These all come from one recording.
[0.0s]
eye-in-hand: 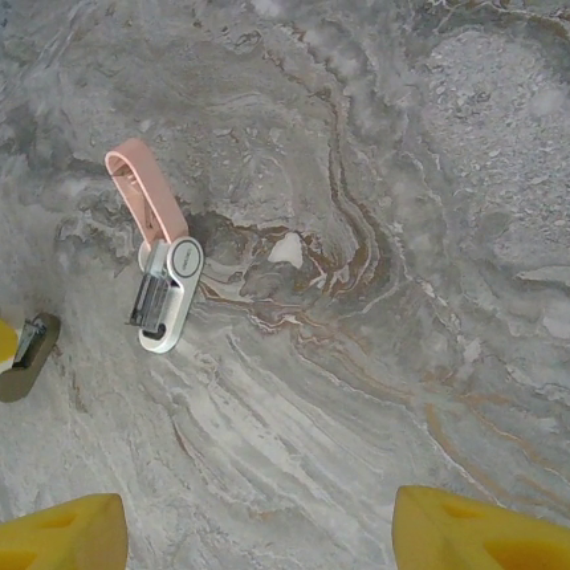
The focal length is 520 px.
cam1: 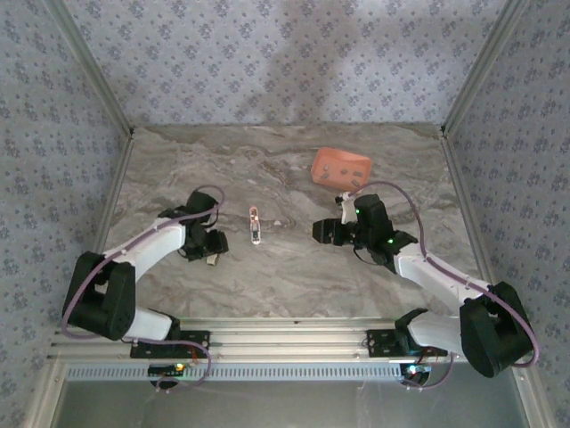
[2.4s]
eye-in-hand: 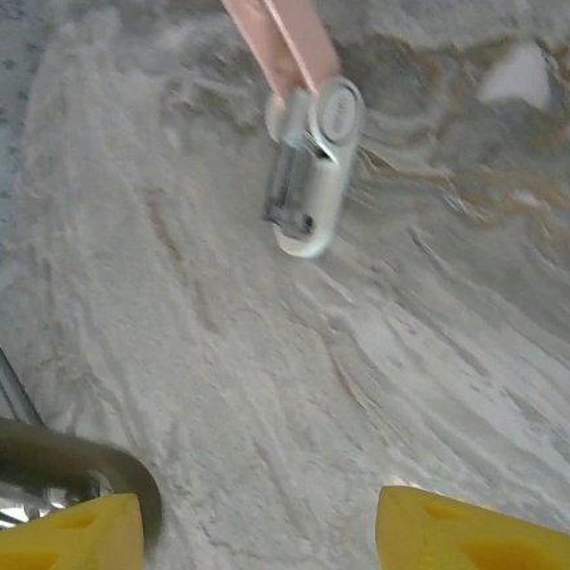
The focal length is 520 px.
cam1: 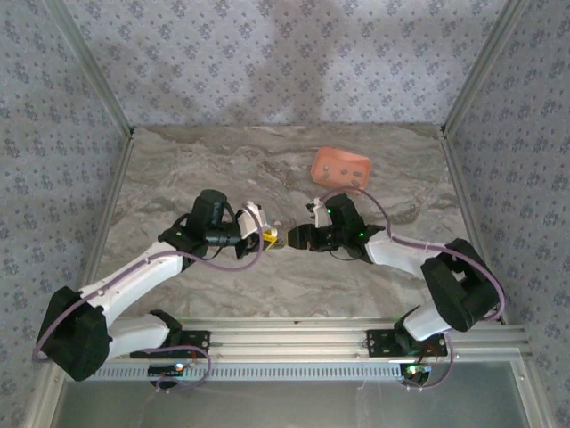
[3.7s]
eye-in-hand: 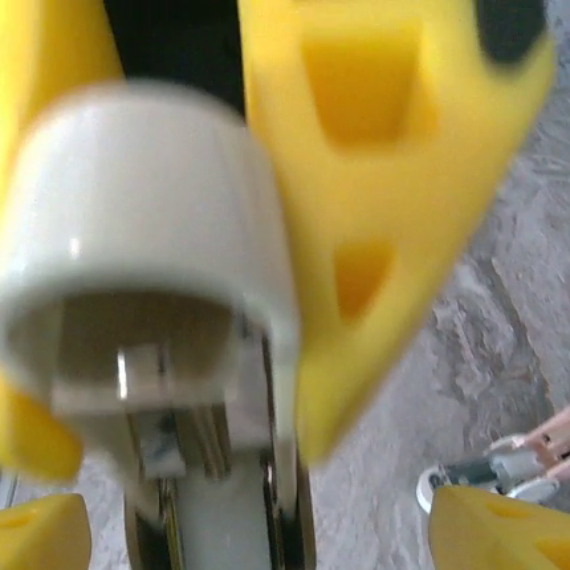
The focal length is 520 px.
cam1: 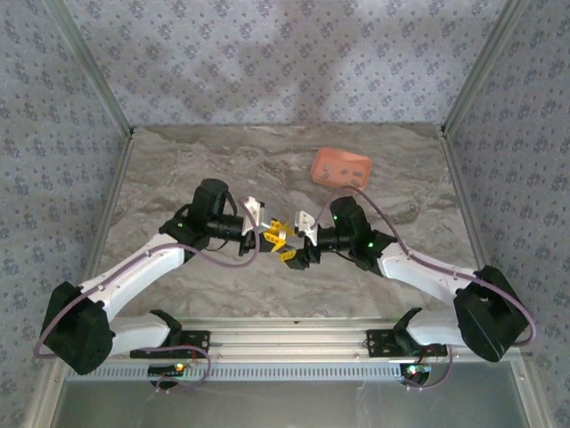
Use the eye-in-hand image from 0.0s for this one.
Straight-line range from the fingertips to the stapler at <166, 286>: 21.0 centimeters.
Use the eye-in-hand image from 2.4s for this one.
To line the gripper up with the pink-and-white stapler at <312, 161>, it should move 2.2 centimeters to the right and 4.2 centimeters up.
